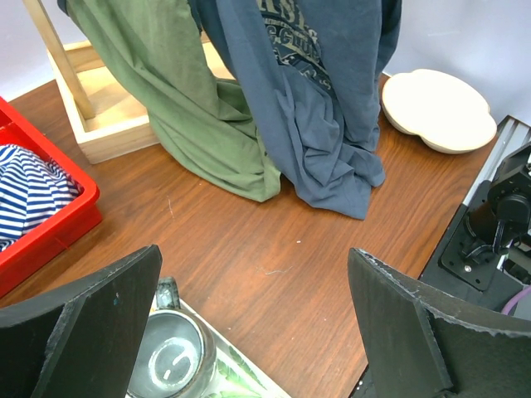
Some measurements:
Measured sideways from the fingers, the position of the navy cloth at pixel 307,60 is 6.0 cm to the right.
The straight-line distance between the gripper tips and the metal cup is 24.6 cm.
